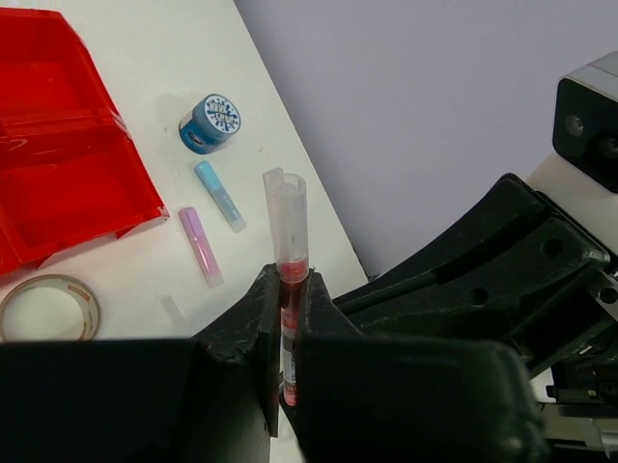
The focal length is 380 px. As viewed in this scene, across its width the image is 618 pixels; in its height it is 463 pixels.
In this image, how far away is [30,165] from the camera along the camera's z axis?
406 millimetres

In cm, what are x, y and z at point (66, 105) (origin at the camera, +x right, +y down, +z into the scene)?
(-29.2, -15.6, 45.2)

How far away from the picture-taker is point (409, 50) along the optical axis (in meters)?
0.644

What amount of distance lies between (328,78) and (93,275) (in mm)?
550

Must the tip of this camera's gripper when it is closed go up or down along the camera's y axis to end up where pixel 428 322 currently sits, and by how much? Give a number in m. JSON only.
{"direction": "down", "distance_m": 0.020}

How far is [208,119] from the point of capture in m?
0.521

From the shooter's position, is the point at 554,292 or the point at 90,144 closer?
the point at 554,292

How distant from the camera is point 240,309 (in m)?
0.099

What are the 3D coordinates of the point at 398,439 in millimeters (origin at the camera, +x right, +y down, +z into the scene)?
(7, 16, 29)

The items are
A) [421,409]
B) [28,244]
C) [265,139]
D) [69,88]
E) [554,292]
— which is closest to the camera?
[421,409]

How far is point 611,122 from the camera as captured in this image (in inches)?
5.42

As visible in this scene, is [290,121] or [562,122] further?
[290,121]

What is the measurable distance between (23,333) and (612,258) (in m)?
0.462

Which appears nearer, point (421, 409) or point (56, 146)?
point (421, 409)

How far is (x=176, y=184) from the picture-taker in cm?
53.7

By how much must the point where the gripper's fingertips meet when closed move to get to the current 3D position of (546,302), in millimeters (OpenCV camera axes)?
(101, 10, 1)

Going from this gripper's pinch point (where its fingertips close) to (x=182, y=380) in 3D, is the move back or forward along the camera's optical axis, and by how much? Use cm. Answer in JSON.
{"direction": "back", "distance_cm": 11.2}

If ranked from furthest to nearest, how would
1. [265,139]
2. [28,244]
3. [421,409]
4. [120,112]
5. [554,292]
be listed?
[265,139], [120,112], [28,244], [554,292], [421,409]

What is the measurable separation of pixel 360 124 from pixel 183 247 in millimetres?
420

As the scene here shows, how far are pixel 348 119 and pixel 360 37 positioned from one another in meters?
0.146

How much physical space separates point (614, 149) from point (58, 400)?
0.181m

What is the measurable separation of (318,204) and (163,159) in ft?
1.054

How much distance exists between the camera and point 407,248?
30.77 inches

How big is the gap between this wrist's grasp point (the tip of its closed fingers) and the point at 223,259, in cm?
42.7

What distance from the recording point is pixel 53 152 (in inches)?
15.94

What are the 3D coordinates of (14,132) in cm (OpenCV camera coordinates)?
(-26.8, -9.3, 34.0)

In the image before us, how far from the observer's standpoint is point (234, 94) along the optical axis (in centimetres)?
67.2
